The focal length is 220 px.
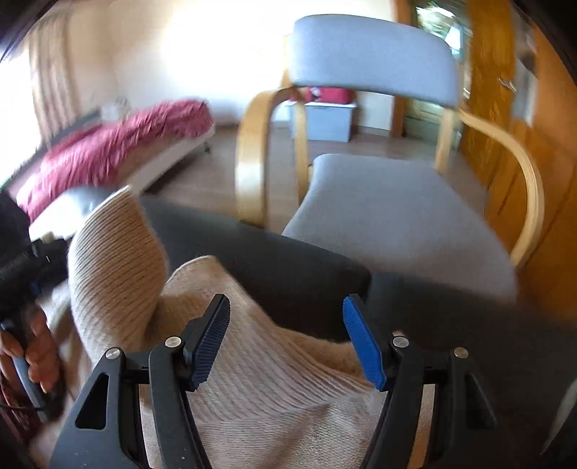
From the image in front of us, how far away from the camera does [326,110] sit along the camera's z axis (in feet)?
5.036

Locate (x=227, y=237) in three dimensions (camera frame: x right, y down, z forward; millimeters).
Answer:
(-58, -4, 221)

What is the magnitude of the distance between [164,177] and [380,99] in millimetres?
2021

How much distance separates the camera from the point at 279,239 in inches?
8.49

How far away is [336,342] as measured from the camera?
0.143 m

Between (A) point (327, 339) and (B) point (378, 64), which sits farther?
(B) point (378, 64)

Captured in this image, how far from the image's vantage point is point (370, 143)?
1711 mm

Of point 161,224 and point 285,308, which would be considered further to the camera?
point 161,224

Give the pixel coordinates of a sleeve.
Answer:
(115, 260)

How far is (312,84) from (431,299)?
51.8cm

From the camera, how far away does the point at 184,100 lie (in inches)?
56.09

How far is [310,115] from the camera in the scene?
1608mm

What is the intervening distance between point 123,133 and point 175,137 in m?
0.436

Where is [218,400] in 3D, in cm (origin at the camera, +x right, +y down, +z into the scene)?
(-3.9, 9.6, 10.4)

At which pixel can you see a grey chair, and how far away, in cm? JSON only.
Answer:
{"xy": [396, 201], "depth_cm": 37.2}

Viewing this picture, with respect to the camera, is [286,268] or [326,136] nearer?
[286,268]

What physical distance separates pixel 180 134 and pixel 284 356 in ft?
5.460

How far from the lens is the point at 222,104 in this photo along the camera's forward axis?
2088mm

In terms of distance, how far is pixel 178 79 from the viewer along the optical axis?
1911mm
